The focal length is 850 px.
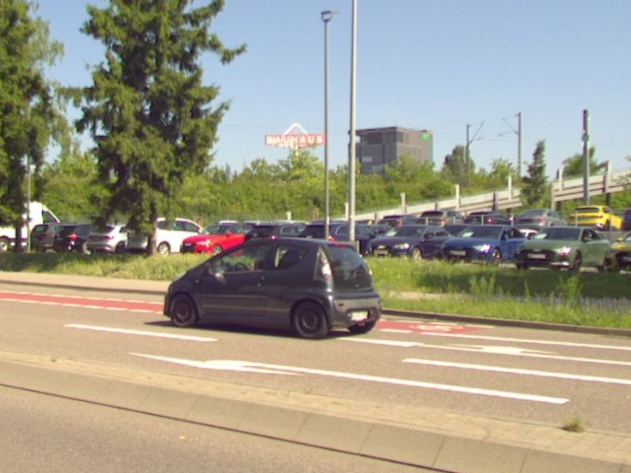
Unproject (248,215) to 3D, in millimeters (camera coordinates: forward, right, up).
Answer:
(78899, -6287, 1949)

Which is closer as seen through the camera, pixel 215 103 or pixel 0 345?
pixel 0 345

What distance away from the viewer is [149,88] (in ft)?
92.4

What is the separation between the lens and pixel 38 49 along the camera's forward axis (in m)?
41.0

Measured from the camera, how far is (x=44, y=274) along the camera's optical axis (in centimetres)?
3029

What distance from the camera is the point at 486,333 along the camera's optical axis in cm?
1423

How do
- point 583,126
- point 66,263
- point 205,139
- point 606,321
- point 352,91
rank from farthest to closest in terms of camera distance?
point 583,126 → point 66,263 → point 205,139 → point 352,91 → point 606,321

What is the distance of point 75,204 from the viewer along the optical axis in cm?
7401

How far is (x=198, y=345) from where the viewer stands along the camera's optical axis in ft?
36.5

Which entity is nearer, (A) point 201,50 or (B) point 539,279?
(B) point 539,279

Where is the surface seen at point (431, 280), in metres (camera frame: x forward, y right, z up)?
(12.56, 1.64, -0.60)

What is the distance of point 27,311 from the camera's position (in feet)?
54.7

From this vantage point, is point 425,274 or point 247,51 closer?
point 425,274

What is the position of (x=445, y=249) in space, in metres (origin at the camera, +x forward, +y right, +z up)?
(27.58, 4.03, -0.38)

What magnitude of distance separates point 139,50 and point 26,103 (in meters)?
7.60

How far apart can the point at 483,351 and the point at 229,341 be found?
11.1 ft

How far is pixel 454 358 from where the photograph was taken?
10.5 meters

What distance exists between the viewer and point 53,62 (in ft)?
140

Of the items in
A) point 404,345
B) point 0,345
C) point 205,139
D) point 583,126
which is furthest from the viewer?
point 583,126

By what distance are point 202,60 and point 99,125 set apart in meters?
4.27

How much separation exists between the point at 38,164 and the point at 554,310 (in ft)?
79.1

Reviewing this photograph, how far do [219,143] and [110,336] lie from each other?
19136 millimetres

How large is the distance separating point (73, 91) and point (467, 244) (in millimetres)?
13759
